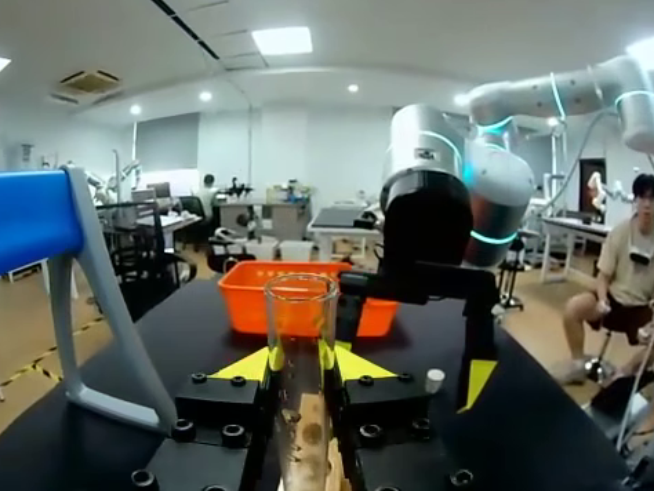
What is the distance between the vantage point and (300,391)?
91mm

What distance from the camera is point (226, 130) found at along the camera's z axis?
4.838 meters

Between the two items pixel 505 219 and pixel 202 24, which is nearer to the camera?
pixel 505 219

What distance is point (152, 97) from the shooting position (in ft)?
11.725

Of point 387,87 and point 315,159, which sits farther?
point 315,159

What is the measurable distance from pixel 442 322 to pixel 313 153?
15.628ft

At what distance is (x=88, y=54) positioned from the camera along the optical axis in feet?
6.064

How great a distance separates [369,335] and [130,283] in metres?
1.498

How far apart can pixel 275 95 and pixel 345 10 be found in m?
2.564

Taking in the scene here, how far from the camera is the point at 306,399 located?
9.2cm

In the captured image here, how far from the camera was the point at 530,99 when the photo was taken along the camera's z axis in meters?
0.445

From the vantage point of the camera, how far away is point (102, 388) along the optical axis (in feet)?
0.858

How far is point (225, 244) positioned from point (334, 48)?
2.567 metres

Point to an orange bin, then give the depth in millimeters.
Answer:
(246, 304), 448 millimeters

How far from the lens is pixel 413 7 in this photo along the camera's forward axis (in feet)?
6.205

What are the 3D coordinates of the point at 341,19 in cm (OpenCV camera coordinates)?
(19.7, -218.3, 223.0)

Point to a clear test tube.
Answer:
(302,352)

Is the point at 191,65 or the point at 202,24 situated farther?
the point at 191,65

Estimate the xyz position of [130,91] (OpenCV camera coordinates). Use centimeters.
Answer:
(-293.2, -236.1, 325.7)
